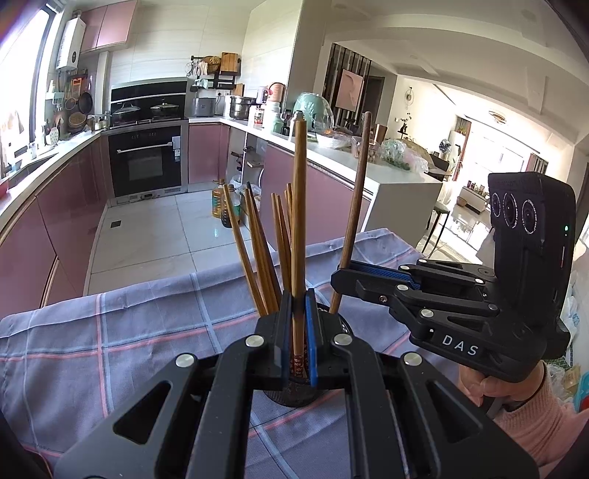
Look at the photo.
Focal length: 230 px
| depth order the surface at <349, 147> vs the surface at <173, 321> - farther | The surface at <349, 147>. |
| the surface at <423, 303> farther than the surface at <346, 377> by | 6.2 centimeters. |
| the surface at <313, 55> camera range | 140.5 centimeters. |
